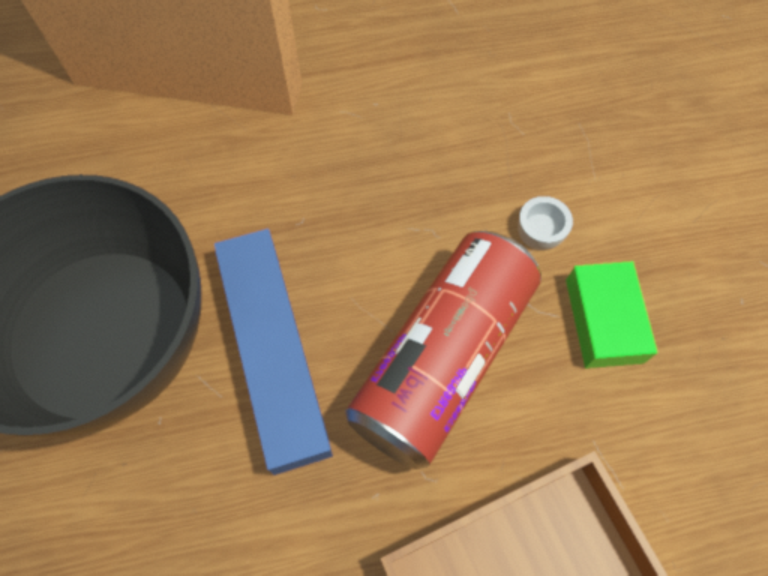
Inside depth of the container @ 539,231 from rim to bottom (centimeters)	1.3
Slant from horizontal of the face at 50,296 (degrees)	0
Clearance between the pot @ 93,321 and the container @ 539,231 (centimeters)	19.9
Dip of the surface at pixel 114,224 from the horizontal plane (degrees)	71
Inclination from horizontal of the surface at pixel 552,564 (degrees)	0
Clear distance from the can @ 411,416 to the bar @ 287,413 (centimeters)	1.3
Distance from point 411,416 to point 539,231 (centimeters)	16.6
